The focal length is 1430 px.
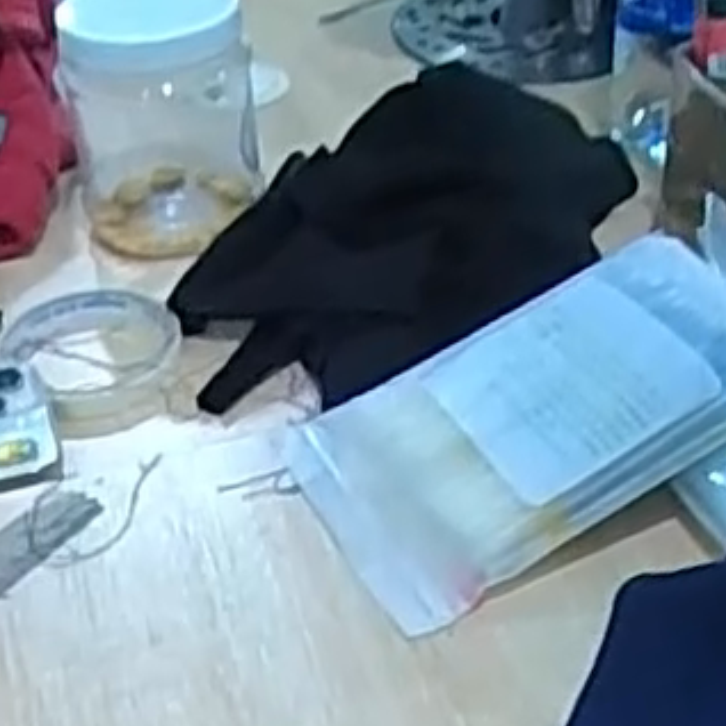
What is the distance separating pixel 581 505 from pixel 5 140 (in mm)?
407

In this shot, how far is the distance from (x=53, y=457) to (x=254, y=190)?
0.709 ft

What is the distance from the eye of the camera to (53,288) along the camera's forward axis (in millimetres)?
720

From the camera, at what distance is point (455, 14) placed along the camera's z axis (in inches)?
38.05

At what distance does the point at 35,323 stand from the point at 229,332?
95 mm

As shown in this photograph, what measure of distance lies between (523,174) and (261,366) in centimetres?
16.7

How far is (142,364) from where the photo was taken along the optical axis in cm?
65.4

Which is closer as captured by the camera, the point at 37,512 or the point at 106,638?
the point at 106,638

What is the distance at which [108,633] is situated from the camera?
479mm

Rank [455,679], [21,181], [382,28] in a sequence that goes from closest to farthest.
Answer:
[455,679]
[21,181]
[382,28]

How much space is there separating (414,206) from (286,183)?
0.082m

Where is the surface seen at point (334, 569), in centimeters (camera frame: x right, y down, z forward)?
(-1.0, 7.2, 50.1)

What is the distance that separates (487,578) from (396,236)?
0.862ft

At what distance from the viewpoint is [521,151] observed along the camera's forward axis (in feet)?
2.317

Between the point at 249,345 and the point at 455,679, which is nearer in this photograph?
the point at 455,679

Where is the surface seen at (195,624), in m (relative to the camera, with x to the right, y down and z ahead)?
(-0.056, 0.087, 0.479)

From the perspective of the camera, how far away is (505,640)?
47.0 centimetres

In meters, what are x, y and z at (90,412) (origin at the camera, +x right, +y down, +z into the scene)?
(-0.122, 0.022, 0.638)

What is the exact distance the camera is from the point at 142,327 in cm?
68.5

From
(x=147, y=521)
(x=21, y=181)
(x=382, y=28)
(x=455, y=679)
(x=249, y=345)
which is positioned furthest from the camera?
(x=382, y=28)

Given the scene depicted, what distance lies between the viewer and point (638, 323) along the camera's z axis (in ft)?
1.726

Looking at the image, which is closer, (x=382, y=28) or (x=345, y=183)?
(x=345, y=183)

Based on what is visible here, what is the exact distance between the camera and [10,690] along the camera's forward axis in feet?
1.506
